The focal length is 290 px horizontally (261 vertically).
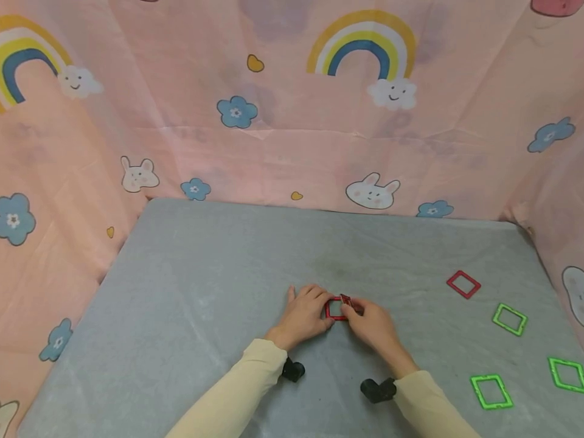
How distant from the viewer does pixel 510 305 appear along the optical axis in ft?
2.064

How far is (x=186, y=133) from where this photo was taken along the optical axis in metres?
0.679

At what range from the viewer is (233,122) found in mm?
639

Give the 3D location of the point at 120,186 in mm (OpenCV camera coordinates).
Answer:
(-418, -89, 711)

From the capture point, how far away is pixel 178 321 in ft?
1.998

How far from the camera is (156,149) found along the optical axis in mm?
722

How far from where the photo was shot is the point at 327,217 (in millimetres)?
774

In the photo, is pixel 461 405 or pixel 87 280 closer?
pixel 461 405

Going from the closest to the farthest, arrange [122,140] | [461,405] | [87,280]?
[461,405] → [87,280] → [122,140]

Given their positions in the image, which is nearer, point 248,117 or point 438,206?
point 248,117

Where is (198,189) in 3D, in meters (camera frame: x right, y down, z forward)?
(-0.254, -0.090, 0.796)

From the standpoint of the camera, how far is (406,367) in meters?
0.435

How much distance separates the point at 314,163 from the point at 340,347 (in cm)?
44.3

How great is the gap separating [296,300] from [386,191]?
14.52 inches

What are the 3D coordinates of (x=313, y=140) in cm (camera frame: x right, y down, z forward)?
(4.7, -19.4, 65.2)

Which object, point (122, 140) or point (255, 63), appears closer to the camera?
point (255, 63)

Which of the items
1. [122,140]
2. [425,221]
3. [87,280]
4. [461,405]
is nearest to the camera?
[461,405]

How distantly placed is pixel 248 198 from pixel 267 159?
14.3 cm

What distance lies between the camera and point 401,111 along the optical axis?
0.570 metres

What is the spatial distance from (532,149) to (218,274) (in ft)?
2.343

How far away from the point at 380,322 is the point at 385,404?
16.4 cm

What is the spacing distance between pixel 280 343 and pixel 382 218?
0.448 meters

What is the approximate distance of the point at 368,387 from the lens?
47.0 cm
